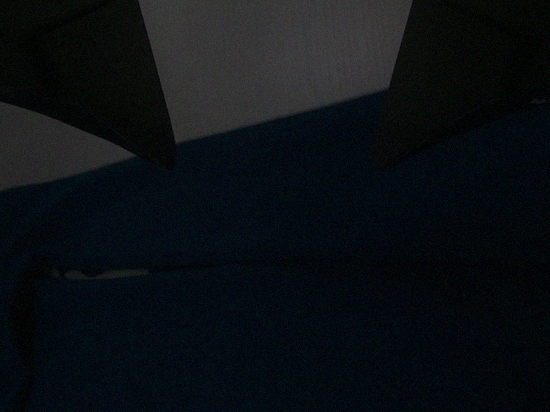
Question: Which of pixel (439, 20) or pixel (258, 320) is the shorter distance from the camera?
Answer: It's pixel (439, 20).

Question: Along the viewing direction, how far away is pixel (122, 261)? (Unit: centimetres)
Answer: About 24.6 centimeters.

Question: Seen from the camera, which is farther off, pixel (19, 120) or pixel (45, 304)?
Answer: Pixel (19, 120), by depth.

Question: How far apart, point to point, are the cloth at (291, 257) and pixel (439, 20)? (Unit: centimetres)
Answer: I'd say 13.6 centimeters.

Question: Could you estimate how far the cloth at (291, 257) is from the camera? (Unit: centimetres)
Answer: That's 19.4 centimeters.

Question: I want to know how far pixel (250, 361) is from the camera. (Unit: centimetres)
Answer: Approximately 18.4 centimeters.

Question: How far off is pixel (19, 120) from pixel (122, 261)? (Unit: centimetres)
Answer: They're about 25.9 centimeters apart.

